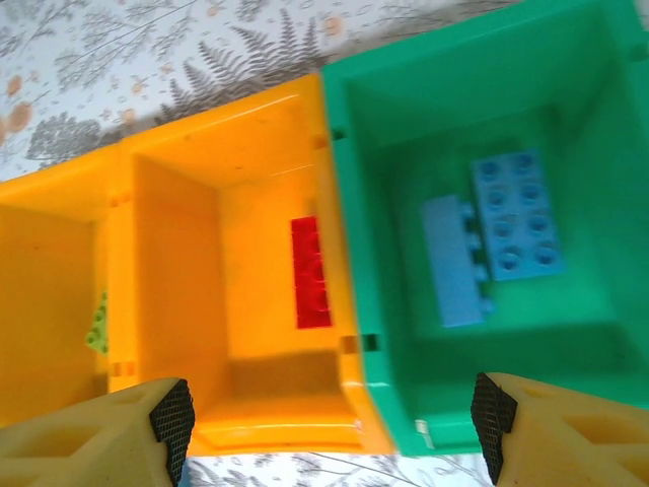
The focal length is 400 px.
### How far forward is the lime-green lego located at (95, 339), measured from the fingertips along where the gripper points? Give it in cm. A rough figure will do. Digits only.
15

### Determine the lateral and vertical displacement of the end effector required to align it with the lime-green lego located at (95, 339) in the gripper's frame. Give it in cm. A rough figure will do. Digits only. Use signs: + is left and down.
16, 10

